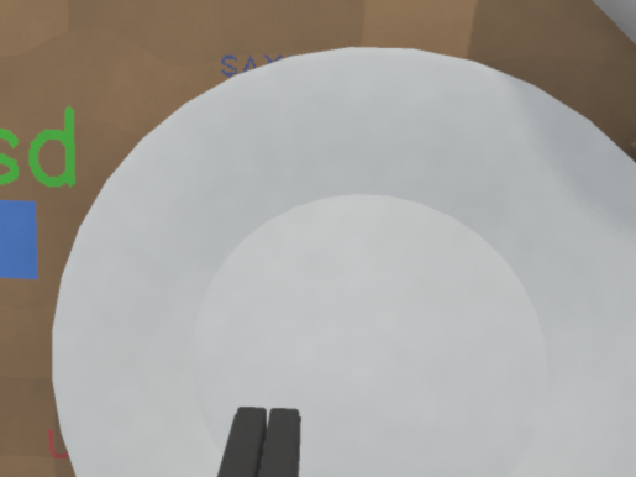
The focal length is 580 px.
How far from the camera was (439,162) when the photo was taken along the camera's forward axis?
0.20 meters

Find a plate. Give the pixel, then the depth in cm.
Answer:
(383, 300), 20.9 cm

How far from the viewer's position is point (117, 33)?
21.1 centimetres

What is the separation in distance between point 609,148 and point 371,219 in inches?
3.08

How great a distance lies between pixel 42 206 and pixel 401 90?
0.473 feet

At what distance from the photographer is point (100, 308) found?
0.21m

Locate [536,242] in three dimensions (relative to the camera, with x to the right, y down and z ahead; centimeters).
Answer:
(7.3, 0.1, 19.7)

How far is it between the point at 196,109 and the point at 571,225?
129mm

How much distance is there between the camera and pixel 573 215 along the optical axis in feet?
0.62

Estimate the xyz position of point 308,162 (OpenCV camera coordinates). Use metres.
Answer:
(-0.003, -0.026, 0.201)

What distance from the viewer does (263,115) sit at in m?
0.19

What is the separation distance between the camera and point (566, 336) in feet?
0.66

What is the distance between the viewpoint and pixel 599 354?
0.20 metres

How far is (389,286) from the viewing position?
0.684ft

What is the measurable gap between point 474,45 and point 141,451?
191 millimetres
